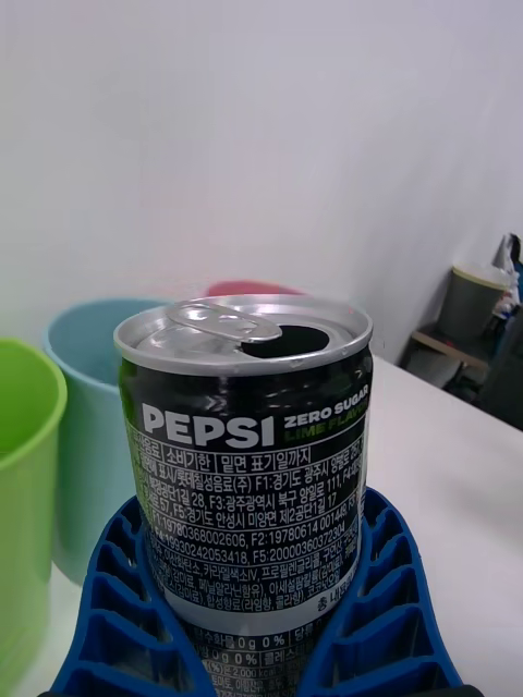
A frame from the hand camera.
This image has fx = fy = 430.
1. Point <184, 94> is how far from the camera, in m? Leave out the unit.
0.465
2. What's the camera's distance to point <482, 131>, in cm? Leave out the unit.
114.0
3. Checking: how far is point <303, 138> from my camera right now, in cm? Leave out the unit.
63.7
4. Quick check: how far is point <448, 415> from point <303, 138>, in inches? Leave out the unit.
22.1
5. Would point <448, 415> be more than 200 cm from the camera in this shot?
No
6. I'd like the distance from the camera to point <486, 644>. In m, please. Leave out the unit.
0.400
